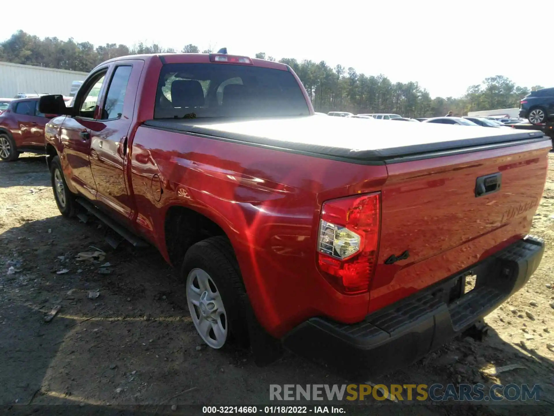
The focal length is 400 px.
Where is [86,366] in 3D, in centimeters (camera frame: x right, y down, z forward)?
(-124, 103, 262)

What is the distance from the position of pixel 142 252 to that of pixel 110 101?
166 cm

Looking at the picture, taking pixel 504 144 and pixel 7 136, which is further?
pixel 7 136

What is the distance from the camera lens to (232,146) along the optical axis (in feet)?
7.18

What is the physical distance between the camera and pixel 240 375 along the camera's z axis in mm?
2529

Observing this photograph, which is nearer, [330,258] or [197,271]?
[330,258]

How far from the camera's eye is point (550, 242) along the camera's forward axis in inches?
181

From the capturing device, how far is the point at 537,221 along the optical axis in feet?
17.8

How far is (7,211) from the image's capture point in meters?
6.08

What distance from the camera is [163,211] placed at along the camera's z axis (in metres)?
2.84

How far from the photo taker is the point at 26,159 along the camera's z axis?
11234 mm

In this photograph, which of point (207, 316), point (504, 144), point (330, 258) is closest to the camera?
point (330, 258)

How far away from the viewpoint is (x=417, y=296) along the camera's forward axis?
1995 millimetres

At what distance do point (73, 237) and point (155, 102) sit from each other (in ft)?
8.44

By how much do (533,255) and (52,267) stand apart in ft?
13.8

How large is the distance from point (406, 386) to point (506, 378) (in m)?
0.63

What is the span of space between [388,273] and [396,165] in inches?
19.1

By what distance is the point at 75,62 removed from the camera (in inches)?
3000

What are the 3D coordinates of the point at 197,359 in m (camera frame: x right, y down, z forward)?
(-0.53, 1.01, 2.68)

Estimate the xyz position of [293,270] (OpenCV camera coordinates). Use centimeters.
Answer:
(7, 28, 184)

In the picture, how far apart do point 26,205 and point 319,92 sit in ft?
250

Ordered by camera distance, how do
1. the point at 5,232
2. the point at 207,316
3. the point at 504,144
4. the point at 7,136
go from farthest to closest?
the point at 7,136 > the point at 5,232 > the point at 207,316 > the point at 504,144

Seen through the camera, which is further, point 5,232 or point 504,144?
point 5,232
